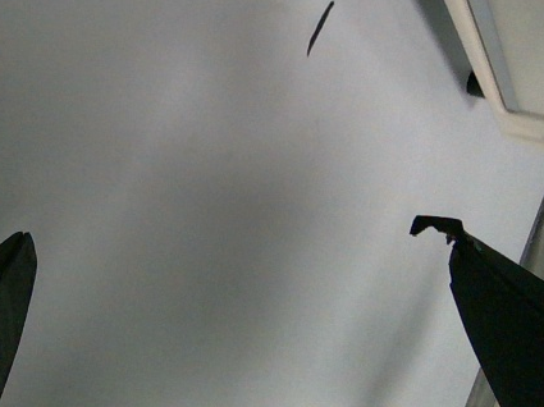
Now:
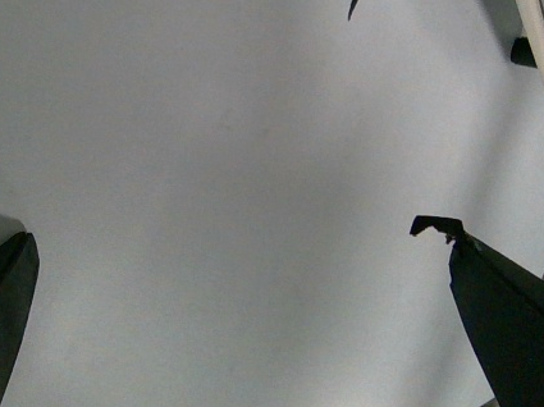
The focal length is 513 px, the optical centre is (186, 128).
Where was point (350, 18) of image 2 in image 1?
[309, 53]
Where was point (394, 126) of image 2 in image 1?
[353, 151]
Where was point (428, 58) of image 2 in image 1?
[385, 89]
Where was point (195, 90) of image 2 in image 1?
[166, 115]
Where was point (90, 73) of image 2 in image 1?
[74, 98]
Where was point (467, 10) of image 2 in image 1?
[423, 47]
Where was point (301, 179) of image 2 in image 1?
[264, 197]
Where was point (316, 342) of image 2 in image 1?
[279, 351]
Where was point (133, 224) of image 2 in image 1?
[108, 232]
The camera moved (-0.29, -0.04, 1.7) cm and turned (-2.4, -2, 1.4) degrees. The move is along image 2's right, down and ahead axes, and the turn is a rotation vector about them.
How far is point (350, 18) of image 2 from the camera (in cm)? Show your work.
In image 1: (309, 53)
Lens distortion: small
With the camera's turn undone = (309, 53) rotated by (2.4, 2, -1.4) degrees = (327, 27)
Disparity in x = 327 - 350 = -23 px
Pixels from centre = 327 - 186 = 141 px
Depth = (focal length · move right - pixels from centre · move ahead) / disparity = (513 · (-0.29) - 141 · 1.7) / (-23) = (-148.77 - 239.7) / (-23) = -388.47 / (-23) = 16.9 cm
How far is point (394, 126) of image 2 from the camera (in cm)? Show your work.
In image 1: (353, 151)
Lens distortion: small
With the camera's turn undone = (353, 151) rotated by (2.4, 2, -1.4) degrees = (373, 125)
Disparity in x = 373 - 394 = -21 px
Pixels from centre = 373 - 186 = 187 px
Depth = (focal length · move right - pixels from centre · move ahead) / disparity = (513 · (-0.29) - 187 · 1.7) / (-21) = (-148.77 - 317.9) / (-21) = -466.67 / (-21) = 22.2 cm
